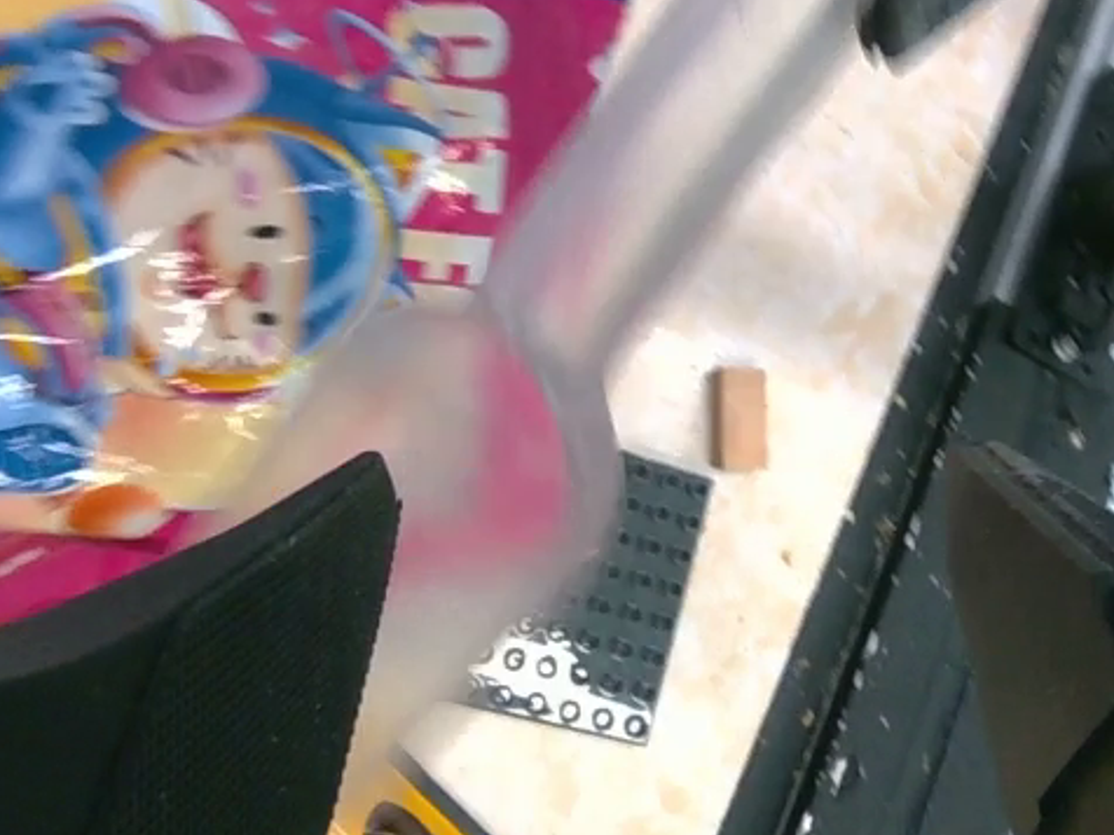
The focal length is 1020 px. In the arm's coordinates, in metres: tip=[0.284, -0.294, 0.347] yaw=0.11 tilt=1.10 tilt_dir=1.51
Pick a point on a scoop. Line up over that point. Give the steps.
Scoop: at (757, 57)
Going straight down, the gripper lands at: (442, 521)
Offset right in the picture ≈ 0.006 m
Offset up in the picture ≈ 0.060 m
Picture right, in the arm's axes = (cos(yaw), sin(yaw)) = (cos(0.11), sin(0.11)) = (0.994, 0.110)
Picture up, in the arm's axes = (-sin(yaw), cos(yaw)) = (-0.110, 0.994)
Move = offset right × picture right + offset up × picture up = 0.006 × (0.994, 0.110) + 0.060 × (-0.110, 0.994) = (-0.001, 0.060) m
Goal = tip + move = (0.284, -0.294) + (-0.001, 0.060) = (0.283, -0.234) m
Distance to move = √((-0.001)² + 0.060²) = 0.060 m
Already lined up (within 0.02 m)? 0.060 ≥ 0.02, so no
